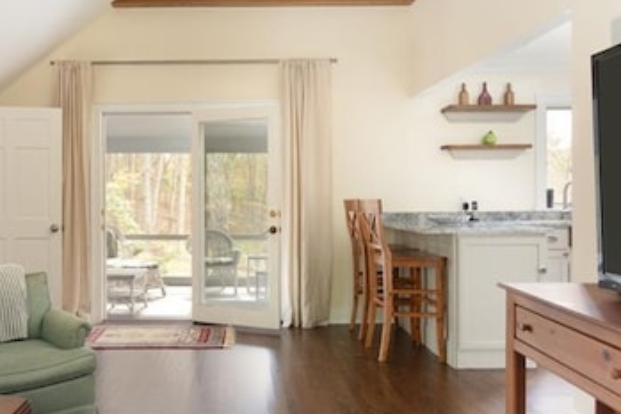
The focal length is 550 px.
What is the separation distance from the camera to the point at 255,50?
506 cm

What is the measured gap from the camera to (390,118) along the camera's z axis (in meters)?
5.24

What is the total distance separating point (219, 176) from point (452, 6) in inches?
92.7

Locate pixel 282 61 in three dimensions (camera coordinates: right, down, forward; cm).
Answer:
(-28, -133, 500)

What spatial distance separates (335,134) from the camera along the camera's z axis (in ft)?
16.9

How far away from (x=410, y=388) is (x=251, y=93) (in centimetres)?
296

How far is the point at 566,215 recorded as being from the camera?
16.4 feet

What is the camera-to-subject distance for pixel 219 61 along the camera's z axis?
5.04 m

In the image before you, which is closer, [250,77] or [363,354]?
[363,354]

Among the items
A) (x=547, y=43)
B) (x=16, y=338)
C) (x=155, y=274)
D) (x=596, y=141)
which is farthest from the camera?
(x=155, y=274)

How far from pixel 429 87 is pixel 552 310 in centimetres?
316

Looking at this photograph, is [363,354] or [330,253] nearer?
[363,354]

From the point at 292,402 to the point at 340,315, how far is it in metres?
2.13

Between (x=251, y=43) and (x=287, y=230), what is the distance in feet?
5.81

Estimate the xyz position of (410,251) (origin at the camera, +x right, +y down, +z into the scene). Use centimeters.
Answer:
(76, 35, 447)

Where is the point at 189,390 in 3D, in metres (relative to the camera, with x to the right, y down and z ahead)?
(-0.73, 1.10, 3.19)

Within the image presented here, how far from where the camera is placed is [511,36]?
131 inches

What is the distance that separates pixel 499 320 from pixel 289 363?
144 centimetres

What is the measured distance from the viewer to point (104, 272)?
4.90 m

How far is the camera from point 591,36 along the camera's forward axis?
2613 millimetres

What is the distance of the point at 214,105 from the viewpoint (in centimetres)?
503

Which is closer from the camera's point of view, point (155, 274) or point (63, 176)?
point (63, 176)

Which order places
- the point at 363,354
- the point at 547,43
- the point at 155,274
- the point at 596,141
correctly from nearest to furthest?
the point at 596,141 < the point at 363,354 < the point at 547,43 < the point at 155,274
